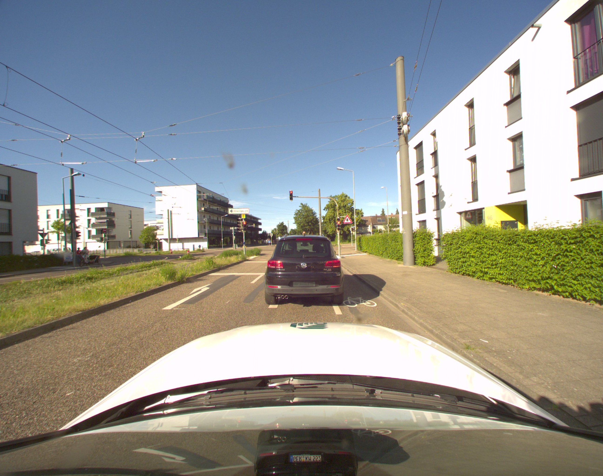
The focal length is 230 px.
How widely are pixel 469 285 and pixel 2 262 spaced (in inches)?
1117

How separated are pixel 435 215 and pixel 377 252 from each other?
178 inches

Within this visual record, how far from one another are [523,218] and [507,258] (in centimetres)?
657

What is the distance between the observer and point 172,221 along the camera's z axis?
5714cm

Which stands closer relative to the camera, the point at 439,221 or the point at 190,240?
the point at 439,221

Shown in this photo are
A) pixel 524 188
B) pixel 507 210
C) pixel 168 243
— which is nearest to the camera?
pixel 524 188

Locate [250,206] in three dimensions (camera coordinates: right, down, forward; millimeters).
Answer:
(-4876, -2577, 19810)

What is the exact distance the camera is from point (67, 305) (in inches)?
205

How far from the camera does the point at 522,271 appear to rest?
220 inches

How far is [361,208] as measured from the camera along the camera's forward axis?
50942 mm

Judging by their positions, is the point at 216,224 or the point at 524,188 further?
the point at 216,224

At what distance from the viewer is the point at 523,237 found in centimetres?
540

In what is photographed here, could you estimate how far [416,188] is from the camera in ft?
57.8

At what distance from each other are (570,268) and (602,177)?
4631 millimetres

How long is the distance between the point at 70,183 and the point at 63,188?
300 centimetres

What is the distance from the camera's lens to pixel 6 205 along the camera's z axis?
780 inches

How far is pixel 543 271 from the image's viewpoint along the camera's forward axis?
5049 millimetres

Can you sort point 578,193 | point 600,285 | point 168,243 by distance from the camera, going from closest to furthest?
point 600,285
point 578,193
point 168,243

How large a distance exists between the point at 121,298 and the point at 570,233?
1006cm

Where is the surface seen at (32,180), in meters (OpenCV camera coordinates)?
(-26.43, -5.34, 21.86)

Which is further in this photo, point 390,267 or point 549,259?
point 390,267

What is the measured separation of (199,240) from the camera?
5853 centimetres

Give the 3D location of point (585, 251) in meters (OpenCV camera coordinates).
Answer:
(5.30, 0.28, 4.27)
